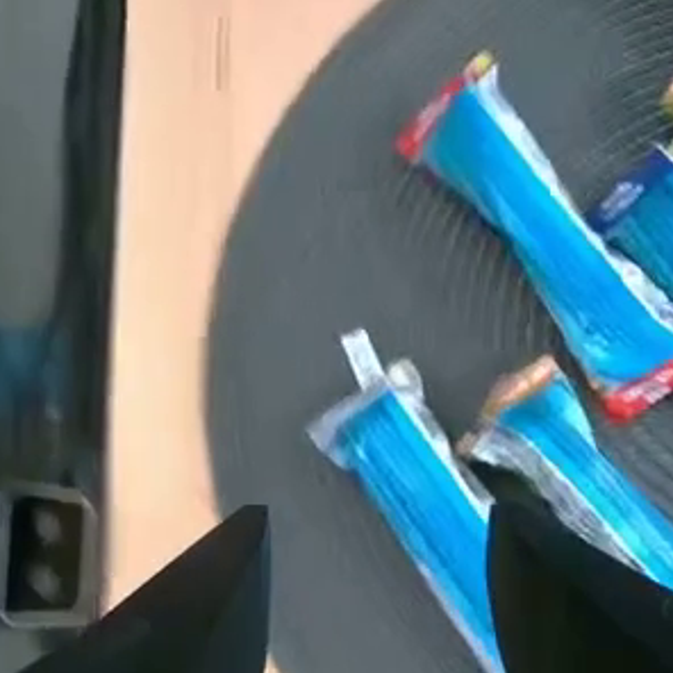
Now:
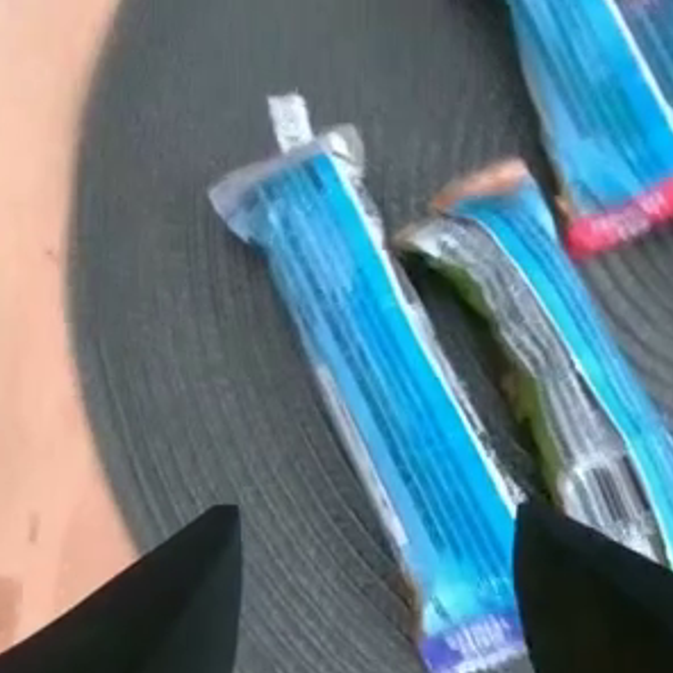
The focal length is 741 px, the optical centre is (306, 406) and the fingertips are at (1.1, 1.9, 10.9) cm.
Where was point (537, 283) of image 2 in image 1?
[574, 477]
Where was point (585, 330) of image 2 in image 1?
[621, 507]
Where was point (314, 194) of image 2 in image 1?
[388, 427]
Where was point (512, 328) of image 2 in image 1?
[562, 512]
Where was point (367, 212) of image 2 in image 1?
[431, 434]
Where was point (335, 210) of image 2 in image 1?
[406, 438]
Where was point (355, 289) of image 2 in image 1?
[433, 498]
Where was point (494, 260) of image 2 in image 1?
[536, 465]
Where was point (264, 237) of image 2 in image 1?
[356, 466]
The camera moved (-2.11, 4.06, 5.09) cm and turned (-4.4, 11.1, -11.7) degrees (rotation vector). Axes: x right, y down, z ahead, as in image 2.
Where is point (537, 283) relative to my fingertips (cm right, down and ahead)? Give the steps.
Match in image 1: (574, 477)
Lens distortion: small
Without the rotation = (574, 477) rotated by (4.4, -11.1, 11.7) degrees = (407, 454)
Parallax in y = 454 - 283 = 171 px
Pixels from centre = 454 - 406 = 48 px
Depth = (focal length * move down - pixels from centre * move ahead) / parallax = (741 * 4.06 - 48 * 5.09) / 171 = (3008.46 - 244.32) / 171 = 2764.14 / 171 = 16.2 cm
Right of the camera = (x - centre x) * depth / focal length = (537 - 306) * 16.2 / 741 = 5.1 cm
Down from the camera = (y - centre y) * depth / focal length = (283 - 406) * 16.2 / 741 = -2.7 cm
Offset = (right, down, depth) - fingertips = (5.1, -2.7, 16.2) - (1.1, 1.9, 10.9) = (4.0, -4.6, 5.3) cm
If I closed now, would that point be between the fingertips? no
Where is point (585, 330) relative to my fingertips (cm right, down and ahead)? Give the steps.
Match in image 1: (621, 507)
Lens distortion: small
Without the rotation = (621, 507) rotated by (4.4, -11.1, 11.7) degrees = (442, 489)
Parallax in y = 489 - 330 = 159 px
Pixels from centre = 489 - 406 = 83 px
Depth = (focal length * move down - pixels from centre * move ahead) / parallax = (741 * 4.06 - 83 * 5.09) / 159 = (3008.46 - 422.47) / 159 = 2585.99 / 159 = 16.3 cm
Right of the camera = (x - centre x) * depth / focal length = (585 - 306) * 16.3 / 741 = 6.1 cm
Down from the camera = (y - centre y) * depth / focal length = (330 - 406) * 16.3 / 741 = -1.7 cm
Offset = (right, down, depth) - fingertips = (6.1, -1.7, 16.3) - (1.1, 1.9, 10.9) = (5.0, -3.6, 5.4) cm
If I closed now, would that point be between the fingertips? no
